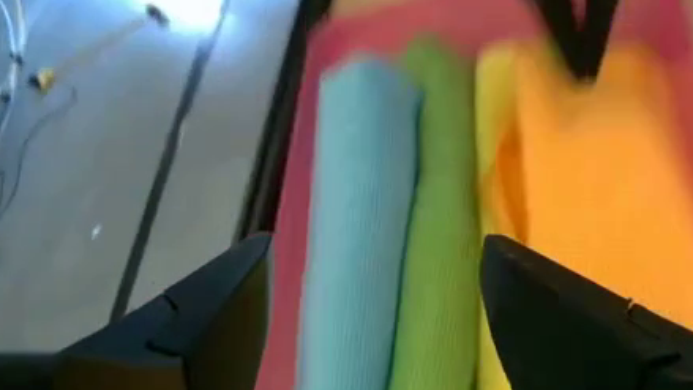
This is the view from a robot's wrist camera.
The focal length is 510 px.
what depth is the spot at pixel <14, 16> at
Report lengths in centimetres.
319.9 centimetres.
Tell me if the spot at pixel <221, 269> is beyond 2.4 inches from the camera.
Yes.
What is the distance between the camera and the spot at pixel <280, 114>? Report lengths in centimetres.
37.8 centimetres.
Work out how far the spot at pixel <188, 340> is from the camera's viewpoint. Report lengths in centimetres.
6.2 centimetres.
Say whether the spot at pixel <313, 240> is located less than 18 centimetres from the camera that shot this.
No.
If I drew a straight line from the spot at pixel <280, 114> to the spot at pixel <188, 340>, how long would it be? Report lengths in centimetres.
32.6 centimetres.
